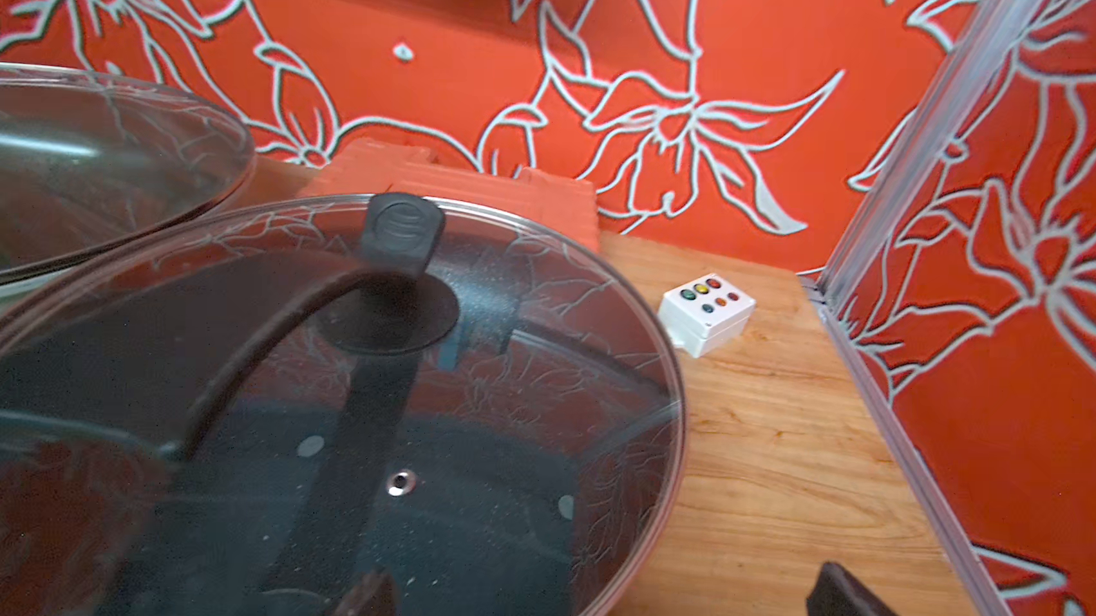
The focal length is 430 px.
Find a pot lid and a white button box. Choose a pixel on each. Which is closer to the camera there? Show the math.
Pot lid: pixel (122, 154), depth ≈ 36.0 cm
White button box: pixel (706, 310), depth ≈ 40.5 cm
Depths: 36.0 < 40.5
Closer to the camera: pot lid
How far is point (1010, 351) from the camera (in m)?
0.373
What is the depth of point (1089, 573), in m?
0.295
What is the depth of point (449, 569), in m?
0.150
